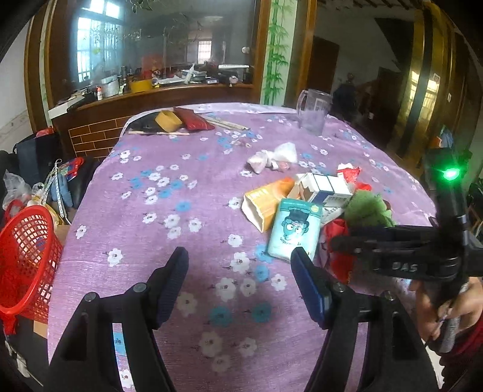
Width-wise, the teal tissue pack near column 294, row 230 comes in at 5.7cm.
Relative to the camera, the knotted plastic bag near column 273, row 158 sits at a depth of 35.1cm.
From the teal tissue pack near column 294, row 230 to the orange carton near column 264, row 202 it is 6.2cm.
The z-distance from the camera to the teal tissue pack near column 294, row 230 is 21.0cm.
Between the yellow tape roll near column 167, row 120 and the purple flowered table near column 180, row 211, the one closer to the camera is the purple flowered table.
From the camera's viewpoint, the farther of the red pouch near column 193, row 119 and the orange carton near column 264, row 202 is the red pouch.
